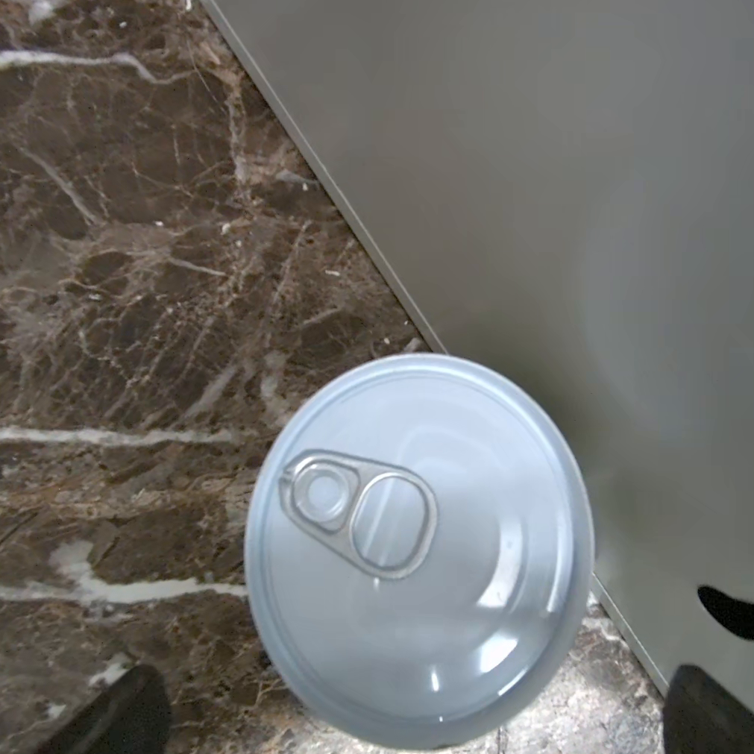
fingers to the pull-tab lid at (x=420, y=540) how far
2.9 cm

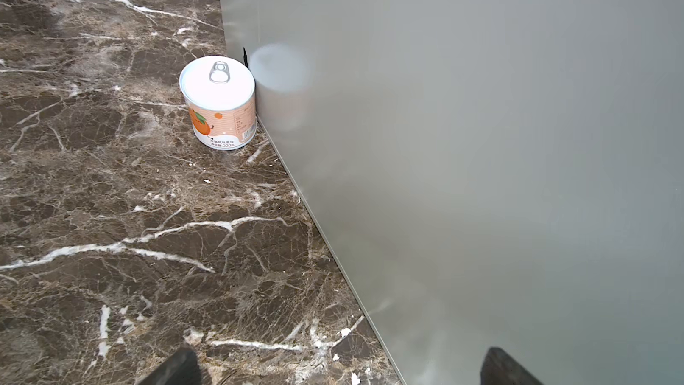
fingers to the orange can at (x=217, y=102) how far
28.3 cm

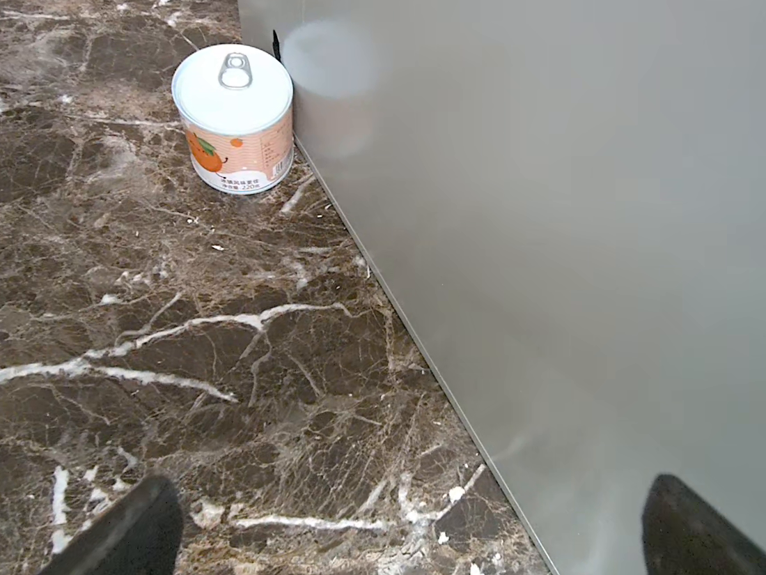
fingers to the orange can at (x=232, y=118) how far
26.5 cm

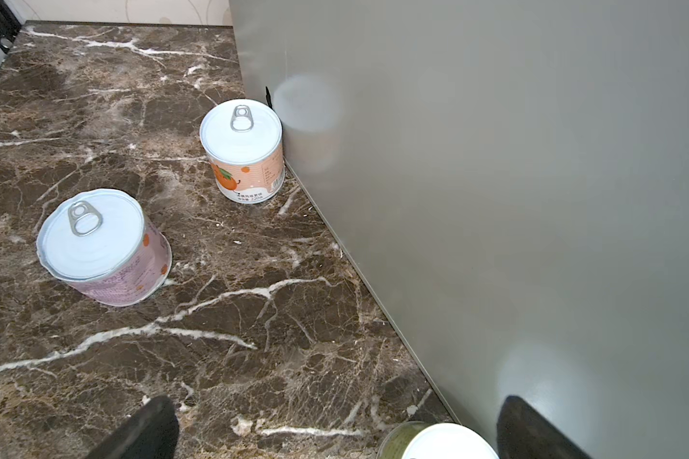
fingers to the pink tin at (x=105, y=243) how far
23.7 cm

